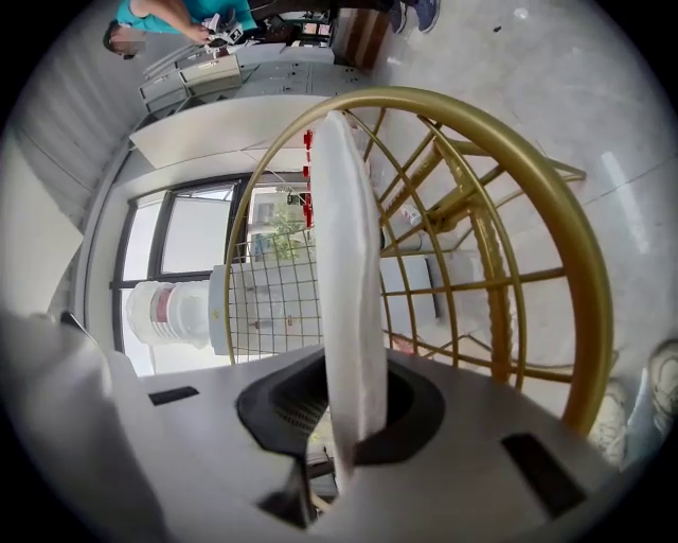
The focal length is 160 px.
Query: Estimate depth: the spot at x=229, y=224. I need it in cm.
Result: 99.5
Query: Say the depth of the spot at x=375, y=169. I need it in cm.
Result: 76.2
Query: Could you estimate how far the spot at x=260, y=192 is from the camera in cm?
Result: 125.3
Query: Find the distance between the spot at x=280, y=282 and the camera. I need it in cm.
Result: 46.5
